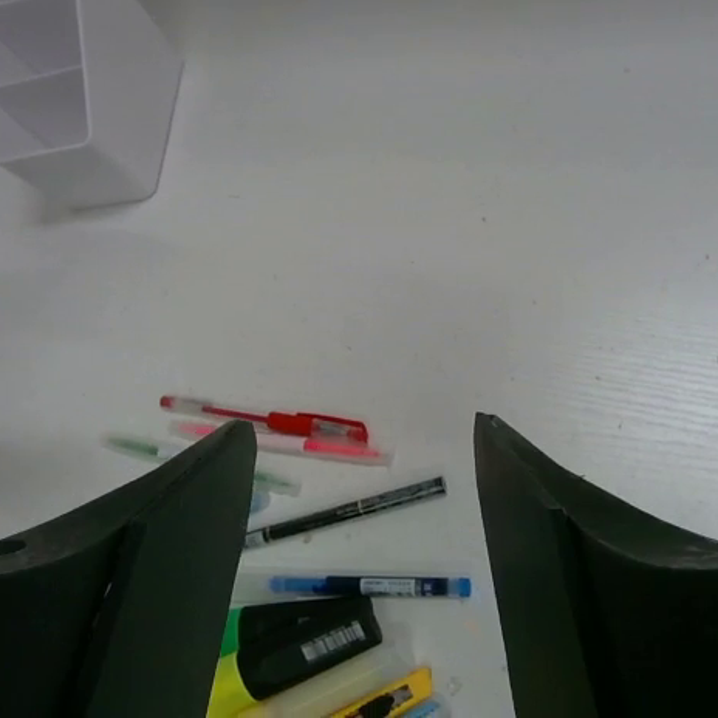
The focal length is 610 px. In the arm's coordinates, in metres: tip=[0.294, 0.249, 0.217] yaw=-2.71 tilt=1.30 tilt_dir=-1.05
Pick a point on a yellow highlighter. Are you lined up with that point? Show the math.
Yellow highlighter: at (415, 687)
Where the gripper would land if lowered vertically: (493, 528)
Offset right in the image: about -0.042 m
Offset up in the image: about -0.075 m
Image right, in the arm's axes = (cos(yaw), sin(yaw)) = (cos(-2.71), sin(-2.71)) = (-0.908, -0.418)
Image up, in the arm's axes = (-sin(yaw), cos(yaw)) = (0.418, -0.908)
Move = offset right * image right + offset up * image up = -0.042 * (-0.908, -0.418) + (-0.075) * (0.418, -0.908) = (0.007, 0.086) m
Goal = tip + move = (0.294, 0.249) + (0.007, 0.086) = (0.301, 0.335) m
Length of the move = sqrt(0.007^2 + 0.086^2) = 0.086 m
Lined up (within 0.02 m)? 0.086 >= 0.02, so no
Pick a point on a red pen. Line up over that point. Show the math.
Red pen: at (305, 424)
Where the gripper would land if lowered vertically: (493, 528)
Offset right in the image: about -0.108 m
Offset up in the image: about 0.065 m
Image right, in the arm's axes = (cos(yaw), sin(yaw)) = (cos(-2.71), sin(-2.71)) = (-0.908, -0.418)
Image up, in the arm's axes = (-sin(yaw), cos(yaw)) = (0.418, -0.908)
Move = offset right * image right + offset up * image up = -0.108 * (-0.908, -0.418) + 0.065 * (0.418, -0.908) = (0.125, -0.014) m
Goal = tip + move = (0.294, 0.249) + (0.125, -0.014) = (0.419, 0.235) m
Length of the move = sqrt(0.125^2 + (-0.014)^2) = 0.126 m
Lined up to begin with (within 0.02 m)? 0.126 >= 0.02, so no
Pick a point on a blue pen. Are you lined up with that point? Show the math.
Blue pen: at (283, 585)
Where the gripper would land if lowered vertically: (493, 528)
Offset right in the image: about -0.116 m
Offset up in the image: about -0.027 m
Image right, in the arm's axes = (cos(yaw), sin(yaw)) = (cos(-2.71), sin(-2.71)) = (-0.908, -0.418)
Image up, in the arm's axes = (-sin(yaw), cos(yaw)) = (0.418, -0.908)
Move = offset right * image right + offset up * image up = -0.116 * (-0.908, -0.418) + (-0.027) * (0.418, -0.908) = (0.094, 0.073) m
Goal = tip + move = (0.294, 0.249) + (0.094, 0.073) = (0.388, 0.322) m
Length of the move = sqrt(0.094^2 + 0.073^2) = 0.119 m
Lined up (within 0.02 m)? 0.119 >= 0.02, so no
